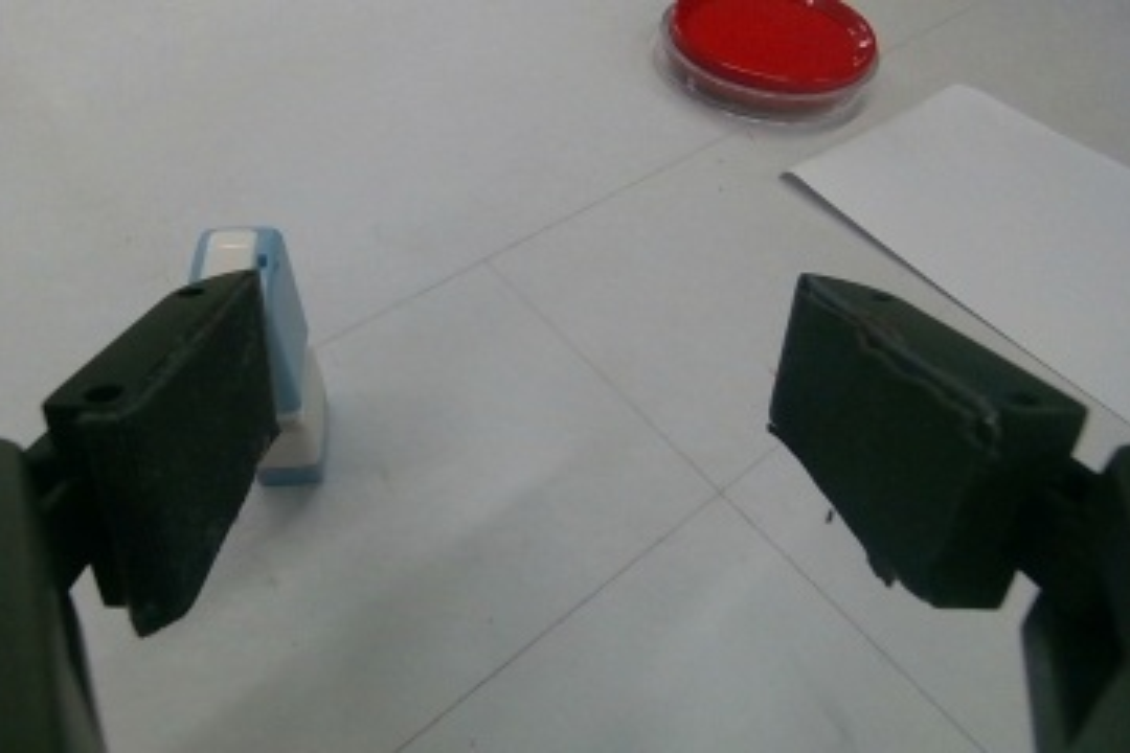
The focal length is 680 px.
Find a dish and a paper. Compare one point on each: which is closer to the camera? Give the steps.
Dish: at (770, 51), depth ≈ 24.7 cm
Paper: at (999, 221), depth ≈ 21.4 cm
Comparison: 21.4 < 24.7
Answer: paper
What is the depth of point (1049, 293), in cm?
19.7
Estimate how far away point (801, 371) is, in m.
0.098
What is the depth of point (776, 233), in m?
0.209
